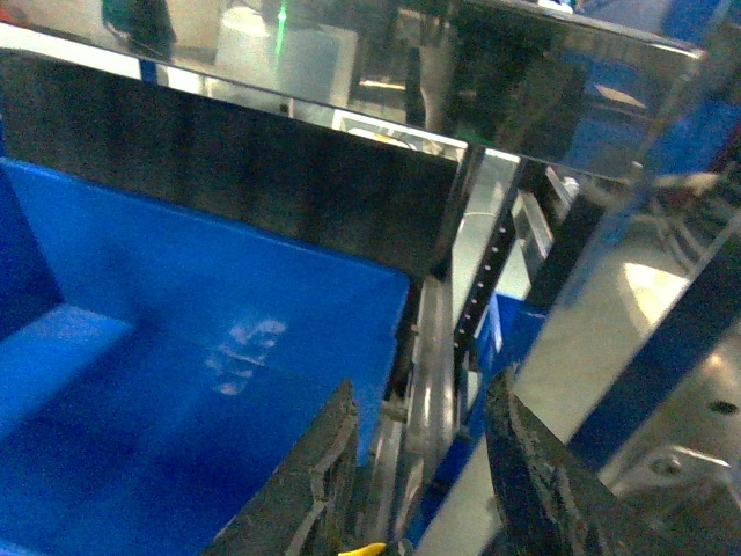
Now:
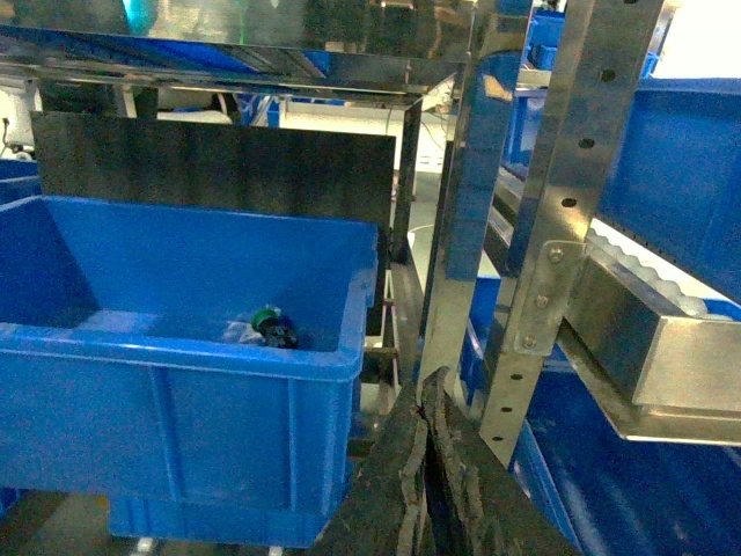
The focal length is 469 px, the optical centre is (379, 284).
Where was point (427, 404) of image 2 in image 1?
on the gripper
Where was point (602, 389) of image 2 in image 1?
out of view
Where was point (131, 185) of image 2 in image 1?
[111, 165]
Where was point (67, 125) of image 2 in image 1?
[38, 74]
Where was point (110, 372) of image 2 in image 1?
out of view
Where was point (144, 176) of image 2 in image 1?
[127, 157]
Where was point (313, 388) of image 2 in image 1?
out of view
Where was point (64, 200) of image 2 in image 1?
[27, 170]
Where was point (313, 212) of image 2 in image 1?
[331, 242]
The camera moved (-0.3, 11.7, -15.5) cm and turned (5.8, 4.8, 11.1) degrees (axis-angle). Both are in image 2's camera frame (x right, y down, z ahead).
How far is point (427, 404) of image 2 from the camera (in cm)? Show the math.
Same point in image 1: it moves with the camera, so can't triangulate
Estimated depth ≈ 8.8 cm
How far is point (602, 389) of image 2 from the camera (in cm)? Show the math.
Same point in image 1: out of view, so can't triangulate
Estimated depth ≈ 38.4 cm
